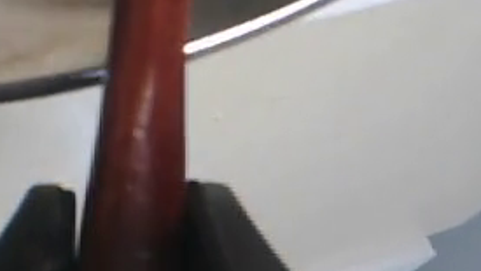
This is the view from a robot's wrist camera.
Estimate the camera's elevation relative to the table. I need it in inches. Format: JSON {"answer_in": 4.8}
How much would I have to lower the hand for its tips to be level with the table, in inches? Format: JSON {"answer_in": 3.5}
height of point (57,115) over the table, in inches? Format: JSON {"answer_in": 0.0}
